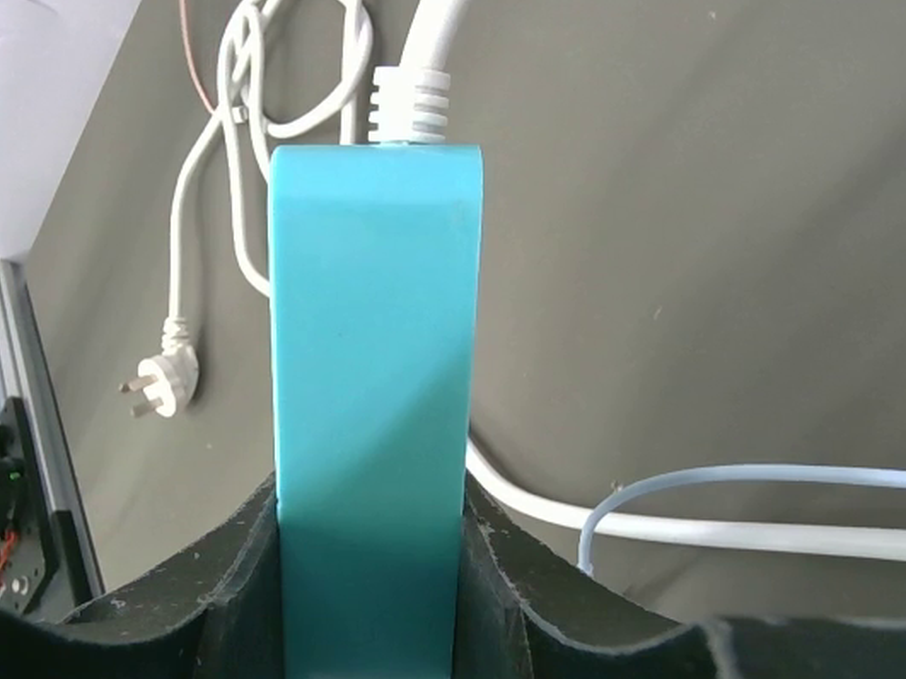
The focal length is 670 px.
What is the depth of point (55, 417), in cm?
54.7
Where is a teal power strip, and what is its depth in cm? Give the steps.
Pixel: (372, 318)
Opposite edges: (275, 468), (464, 468)
Apparent size = 464 - 275 = 189 px
Real size: about 3.0 cm
Distance from the camera = focal length * real size / apparent size = 670 * 3.0 / 189 = 10.6 cm
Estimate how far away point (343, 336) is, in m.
0.099
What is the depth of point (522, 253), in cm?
25.2
